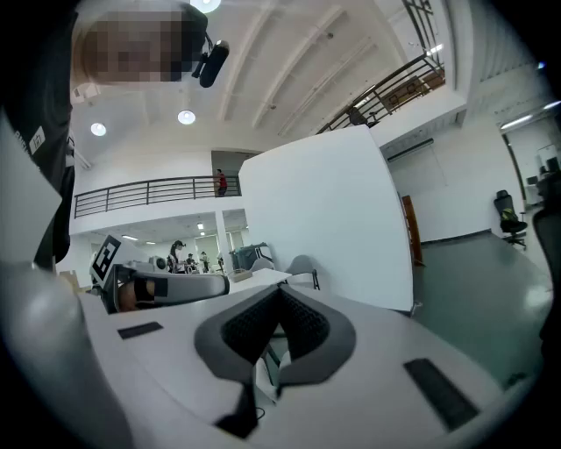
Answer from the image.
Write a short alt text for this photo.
A fisheye view from a gripper over a white table in a large hall with a railed upper level.
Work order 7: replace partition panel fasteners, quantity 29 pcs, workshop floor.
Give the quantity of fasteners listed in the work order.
29 pcs
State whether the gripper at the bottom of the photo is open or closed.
Open
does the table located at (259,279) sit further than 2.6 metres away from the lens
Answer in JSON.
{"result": false}
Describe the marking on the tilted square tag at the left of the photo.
Black and white blocky pattern
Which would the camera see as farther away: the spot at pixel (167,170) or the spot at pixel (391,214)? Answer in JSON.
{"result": "spot at pixel (167,170)"}
